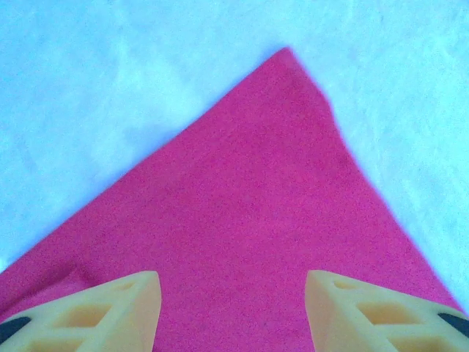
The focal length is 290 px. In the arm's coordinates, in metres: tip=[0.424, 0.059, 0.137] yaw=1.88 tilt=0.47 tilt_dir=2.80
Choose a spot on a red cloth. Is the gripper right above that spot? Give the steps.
Red cloth: at (258, 198)
Going straight down, the gripper lands at: (183, 213)
Error right in the image ≈ 0.055 m
Error up in the image ≈ 0.009 m
Image right, in the arm's axes = (cos(yaw), sin(yaw)) = (cos(1.88), sin(1.88)) = (-0.304, 0.953)
Image up, in the arm's axes = (-sin(yaw), cos(yaw)) = (-0.953, -0.304)
Move = error right × image right + error up × image up = 0.055 × (-0.304, 0.953) + 0.009 × (-0.953, -0.304) = (-0.025, 0.050) m
Target = tip + move = (0.424, 0.059) + (-0.025, 0.050) = (0.399, 0.109) m
Length of the move = √((-0.025)² + 0.050²) = 0.056 m
Lined up (within 0.02 m)? 0.056 ≥ 0.02, so no
